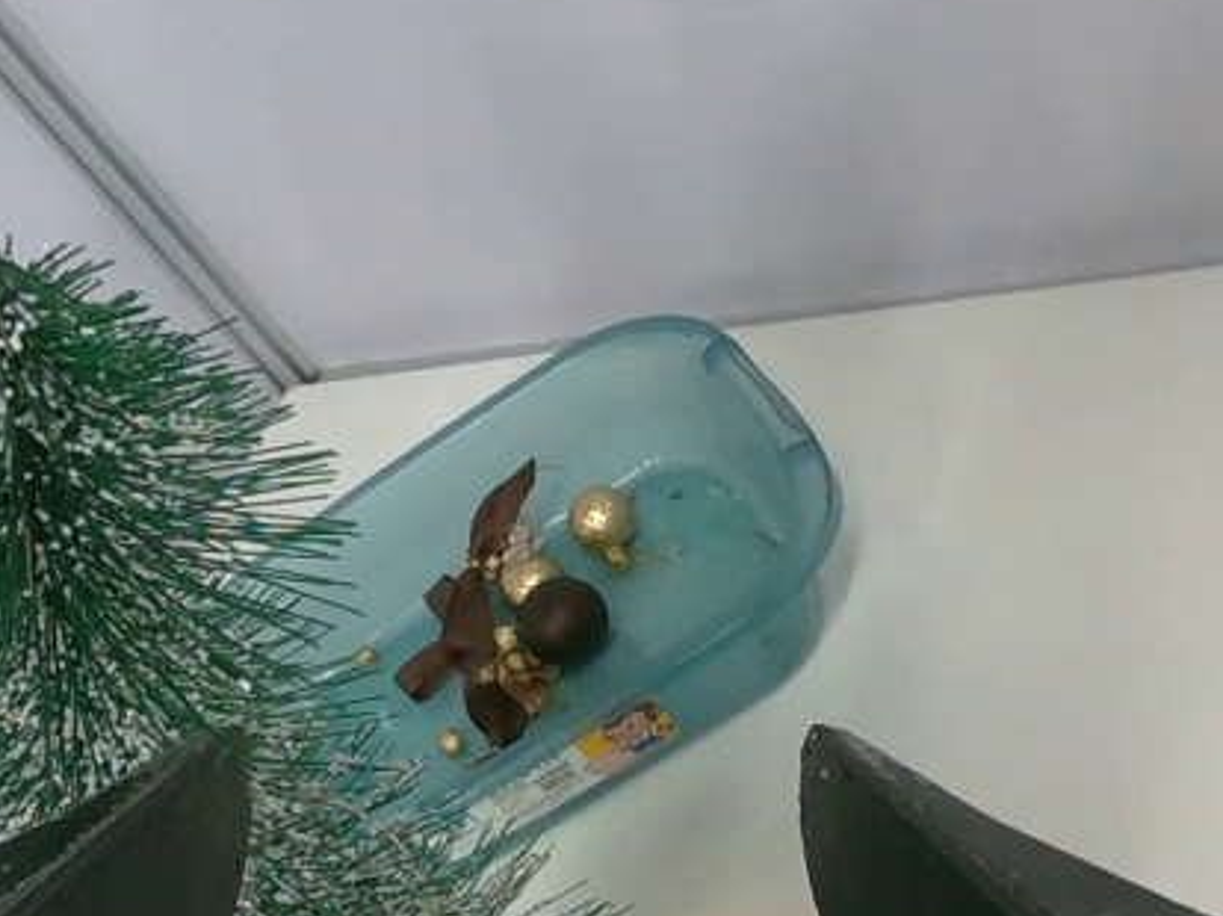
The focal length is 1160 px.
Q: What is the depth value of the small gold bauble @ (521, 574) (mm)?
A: 633 millimetres.
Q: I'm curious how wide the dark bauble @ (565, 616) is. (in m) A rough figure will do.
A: 0.05 metres.
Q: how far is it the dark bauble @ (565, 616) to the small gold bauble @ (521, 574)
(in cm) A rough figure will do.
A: 6 centimetres.
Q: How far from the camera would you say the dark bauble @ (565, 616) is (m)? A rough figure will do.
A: 0.59 metres.
